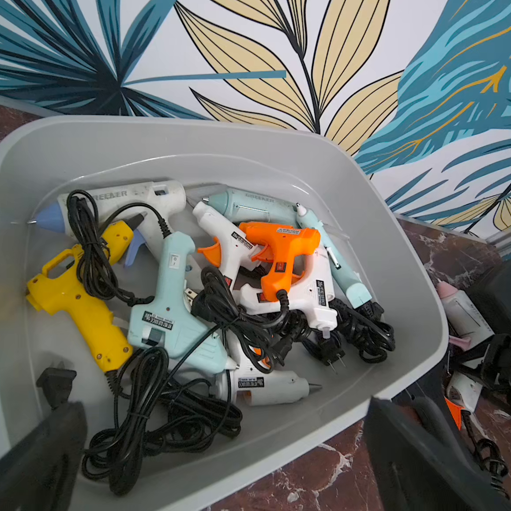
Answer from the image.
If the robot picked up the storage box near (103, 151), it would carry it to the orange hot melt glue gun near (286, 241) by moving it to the right in the frame.
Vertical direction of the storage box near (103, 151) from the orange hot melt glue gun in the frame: up
